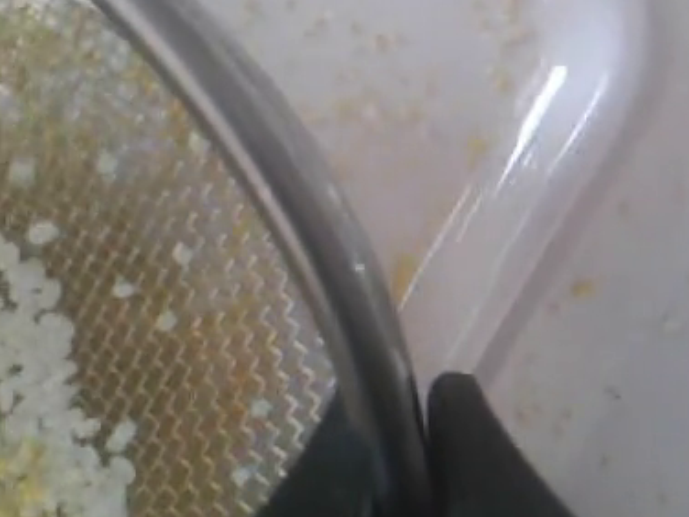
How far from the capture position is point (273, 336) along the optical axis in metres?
0.137

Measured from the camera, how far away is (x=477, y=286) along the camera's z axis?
0.574 ft

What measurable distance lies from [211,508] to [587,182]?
0.089 m

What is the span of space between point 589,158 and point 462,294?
1.40 inches

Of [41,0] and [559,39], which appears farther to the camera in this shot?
[559,39]

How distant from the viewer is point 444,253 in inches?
6.84

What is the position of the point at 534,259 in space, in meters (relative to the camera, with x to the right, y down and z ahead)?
(0.037, 0.000, 0.174)

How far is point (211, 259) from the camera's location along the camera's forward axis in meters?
0.139

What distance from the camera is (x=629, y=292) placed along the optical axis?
174mm

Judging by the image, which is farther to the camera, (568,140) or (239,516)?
(568,140)

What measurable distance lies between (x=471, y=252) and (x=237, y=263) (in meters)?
0.054

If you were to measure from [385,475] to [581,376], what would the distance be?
0.095m

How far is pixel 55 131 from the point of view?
0.141 m

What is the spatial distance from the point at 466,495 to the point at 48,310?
0.275ft

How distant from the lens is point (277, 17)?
16.7 centimetres

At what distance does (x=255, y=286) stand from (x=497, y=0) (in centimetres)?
7.0

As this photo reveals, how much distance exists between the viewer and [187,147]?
136 millimetres

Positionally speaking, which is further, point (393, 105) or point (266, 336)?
point (393, 105)

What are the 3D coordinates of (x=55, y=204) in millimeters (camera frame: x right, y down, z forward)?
(-45, -9, 143)

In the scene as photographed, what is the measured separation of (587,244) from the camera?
172 mm

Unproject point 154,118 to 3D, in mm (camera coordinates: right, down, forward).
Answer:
(-28, -21, 137)
